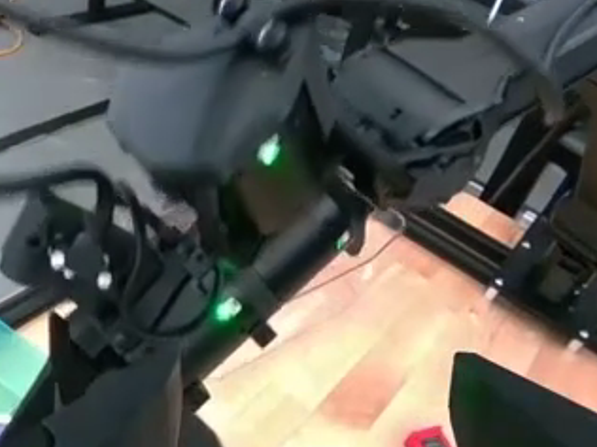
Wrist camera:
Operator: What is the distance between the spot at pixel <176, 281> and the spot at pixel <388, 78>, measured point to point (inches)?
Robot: 5.4 in
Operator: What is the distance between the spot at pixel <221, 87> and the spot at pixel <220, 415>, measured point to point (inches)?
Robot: 14.0 in
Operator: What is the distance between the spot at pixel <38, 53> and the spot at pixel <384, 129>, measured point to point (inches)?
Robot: 109.6 in
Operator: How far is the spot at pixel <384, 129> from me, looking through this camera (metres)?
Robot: 0.277 m
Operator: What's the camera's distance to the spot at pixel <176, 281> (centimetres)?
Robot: 25.4 cm
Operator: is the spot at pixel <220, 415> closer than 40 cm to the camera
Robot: nope
